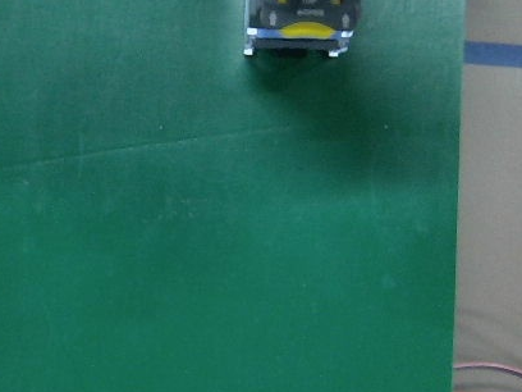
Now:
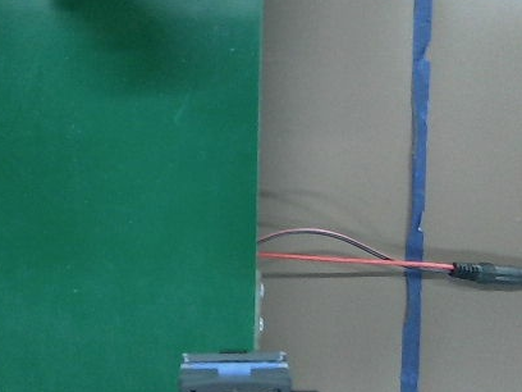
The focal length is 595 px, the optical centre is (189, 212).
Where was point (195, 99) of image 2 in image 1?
[378, 215]
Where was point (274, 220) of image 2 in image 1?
hidden
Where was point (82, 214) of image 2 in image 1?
[232, 358]
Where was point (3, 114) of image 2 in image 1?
[139, 229]
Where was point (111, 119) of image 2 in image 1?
[273, 238]
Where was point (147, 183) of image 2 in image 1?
[316, 320]
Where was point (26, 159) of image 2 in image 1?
[165, 286]
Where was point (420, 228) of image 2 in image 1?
out of view
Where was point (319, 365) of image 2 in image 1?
out of view
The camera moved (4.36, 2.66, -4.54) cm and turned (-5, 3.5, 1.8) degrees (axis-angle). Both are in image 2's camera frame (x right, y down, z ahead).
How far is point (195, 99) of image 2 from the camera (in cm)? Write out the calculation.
Match in image 1: (378, 215)
Lens distortion: small
Without the rotation = (378, 215) rotated by (5, -3.5, -1.8) degrees = (339, 158)
Shift in x = 339 - 195 = 144 px
Pixels from centre = 339 - 189 = 150 px
Depth = (focal length * move right - pixels from centre * move ahead) / shift = (595 * 4.36 - 150 * (-4.54)) / 144 = (2594.2 - (-681)) / 144 = 3275.2 / 144 = 22.7 cm
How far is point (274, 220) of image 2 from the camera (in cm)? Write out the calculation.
Match in image 1: hidden, so can't triangulate
Depth by eye ~ 30.7 cm
